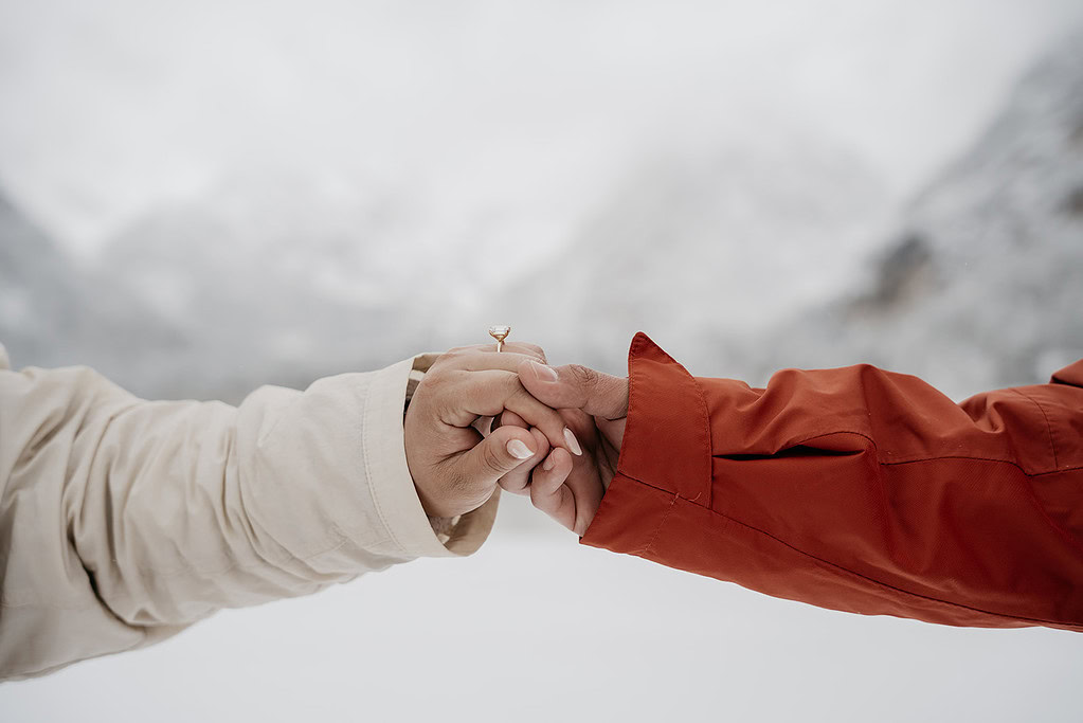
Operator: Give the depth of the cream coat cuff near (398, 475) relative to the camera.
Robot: about 66.8 cm
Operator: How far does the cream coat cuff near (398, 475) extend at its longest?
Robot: about 13.0 cm
